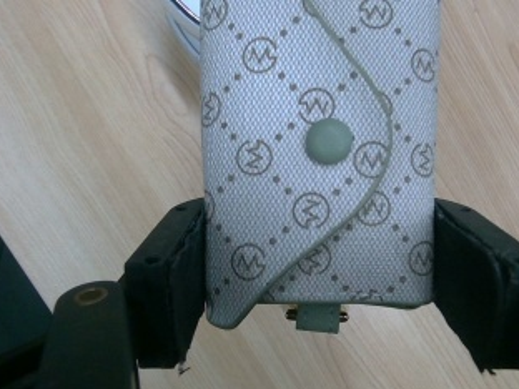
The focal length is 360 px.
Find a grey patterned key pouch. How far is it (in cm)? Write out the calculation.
Position in the image: (320, 65)
Edges: (205, 163), (433, 163)
Apparent span = 433 - 205 = 228 px
True span ≈ 5.4 cm
Depth = focal length × true span / apparent span = 360 × 5.4 / 228 = 8.5 cm
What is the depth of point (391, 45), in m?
0.082
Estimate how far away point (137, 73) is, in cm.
22.9
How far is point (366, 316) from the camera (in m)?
0.242
